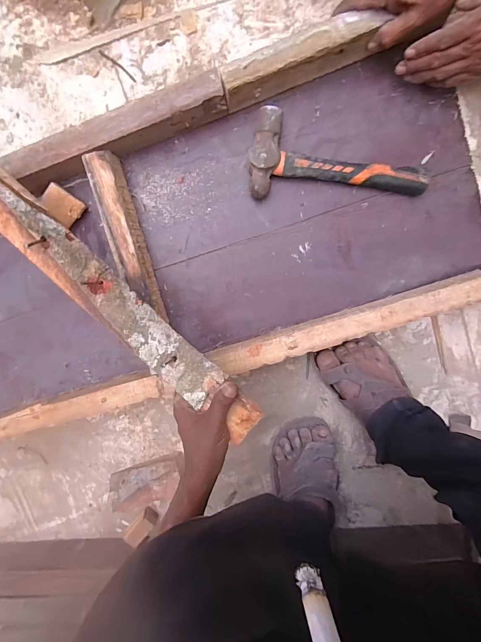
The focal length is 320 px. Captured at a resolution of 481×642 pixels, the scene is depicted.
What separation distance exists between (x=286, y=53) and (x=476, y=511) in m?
0.555

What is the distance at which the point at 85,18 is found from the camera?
1.586 ft

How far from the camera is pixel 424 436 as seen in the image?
1.307 ft

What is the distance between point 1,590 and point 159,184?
0.733 m

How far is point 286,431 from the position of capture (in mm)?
573

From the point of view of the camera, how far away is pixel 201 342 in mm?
537

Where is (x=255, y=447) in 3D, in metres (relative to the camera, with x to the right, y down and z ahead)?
(0.023, 0.231, 0.591)

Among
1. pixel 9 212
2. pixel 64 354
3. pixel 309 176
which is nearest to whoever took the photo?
pixel 9 212

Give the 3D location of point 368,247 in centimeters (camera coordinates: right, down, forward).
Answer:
(19.4, -11.2, 50.9)

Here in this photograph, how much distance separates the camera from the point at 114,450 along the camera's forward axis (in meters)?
0.603

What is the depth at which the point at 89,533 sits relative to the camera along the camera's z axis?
62.7 cm

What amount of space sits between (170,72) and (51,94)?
0.655 ft

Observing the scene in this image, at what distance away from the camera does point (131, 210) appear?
0.485 meters

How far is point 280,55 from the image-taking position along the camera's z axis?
1.383ft

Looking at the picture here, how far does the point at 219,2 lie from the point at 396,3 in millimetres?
252

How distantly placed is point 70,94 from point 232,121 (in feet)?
0.898

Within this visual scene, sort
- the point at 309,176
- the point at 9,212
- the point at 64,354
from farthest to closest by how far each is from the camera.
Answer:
the point at 64,354 > the point at 309,176 > the point at 9,212

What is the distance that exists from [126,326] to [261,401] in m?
0.285

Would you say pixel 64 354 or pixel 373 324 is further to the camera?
pixel 64 354

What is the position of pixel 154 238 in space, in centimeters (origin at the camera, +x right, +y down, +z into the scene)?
(-14.3, -13.3, 51.5)

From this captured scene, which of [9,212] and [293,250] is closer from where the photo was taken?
[9,212]

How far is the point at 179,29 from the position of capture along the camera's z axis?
48.6 centimetres
